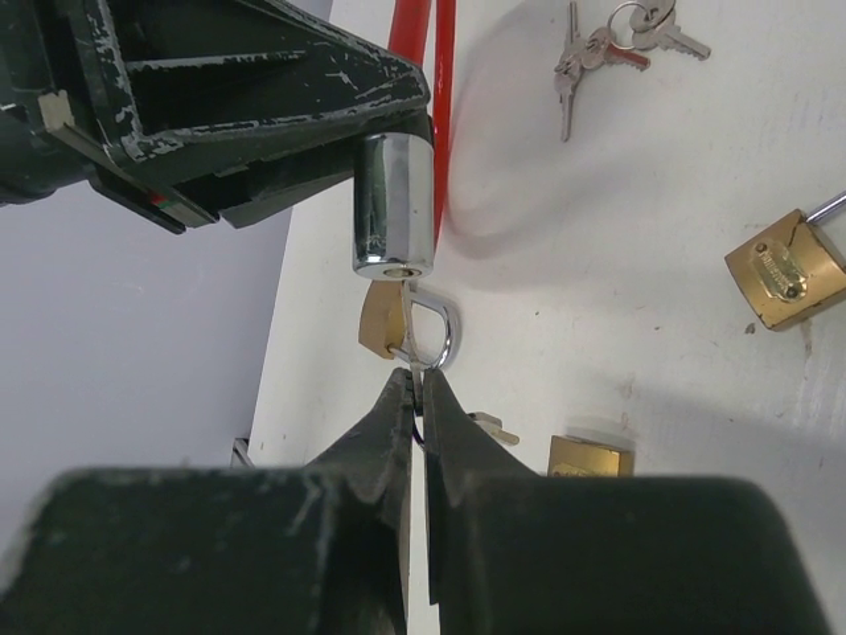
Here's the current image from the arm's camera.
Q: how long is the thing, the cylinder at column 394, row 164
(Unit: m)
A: About 0.044 metres
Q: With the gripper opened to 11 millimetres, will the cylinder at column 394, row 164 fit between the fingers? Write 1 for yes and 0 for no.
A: 0
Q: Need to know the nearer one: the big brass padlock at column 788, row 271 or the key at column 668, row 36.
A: The big brass padlock
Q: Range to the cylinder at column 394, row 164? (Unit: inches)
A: About 6.0 inches
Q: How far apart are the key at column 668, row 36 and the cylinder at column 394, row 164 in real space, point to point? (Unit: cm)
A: About 15.3 centimetres
